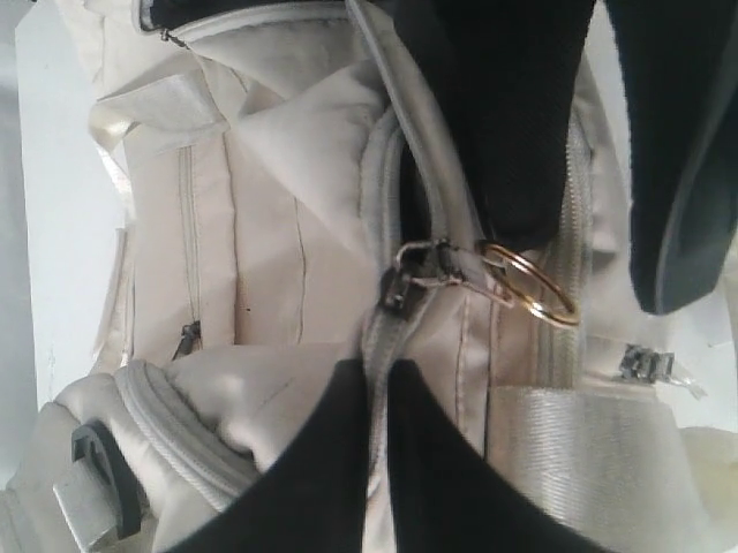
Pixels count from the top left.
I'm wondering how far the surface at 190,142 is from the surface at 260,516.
38.9 cm

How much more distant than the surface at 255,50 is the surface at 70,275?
27.2 cm

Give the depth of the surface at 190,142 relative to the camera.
42.0 cm

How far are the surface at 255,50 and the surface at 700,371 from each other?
26.2 cm

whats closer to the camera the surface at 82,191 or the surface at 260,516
the surface at 260,516

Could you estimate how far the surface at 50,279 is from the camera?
61.7 cm

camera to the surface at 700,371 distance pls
22.7 cm

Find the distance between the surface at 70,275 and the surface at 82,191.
8.6 cm

